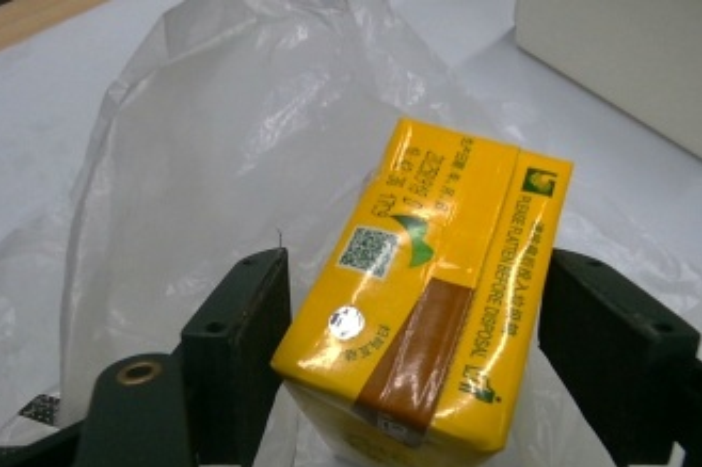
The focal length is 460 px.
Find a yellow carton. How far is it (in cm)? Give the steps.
Position in the image: (397, 361)
Endpoints: (321, 277), (530, 337)
Apparent size = √((530 - 321)² + (337 - 277)²) = 217 px
True size ≈ 3.8 cm
Depth = focal length × true size / apparent size = 460 × 3.8 / 217 = 8.1 cm
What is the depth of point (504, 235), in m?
0.089
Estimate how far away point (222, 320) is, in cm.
6.9
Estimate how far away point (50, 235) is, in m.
0.222
